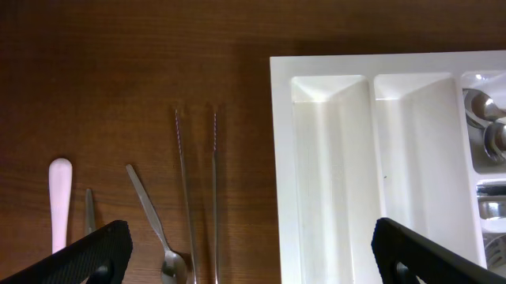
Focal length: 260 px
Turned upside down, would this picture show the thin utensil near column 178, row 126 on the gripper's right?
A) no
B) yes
B) yes
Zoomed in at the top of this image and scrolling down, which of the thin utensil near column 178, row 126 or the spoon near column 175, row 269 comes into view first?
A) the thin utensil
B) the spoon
A) the thin utensil
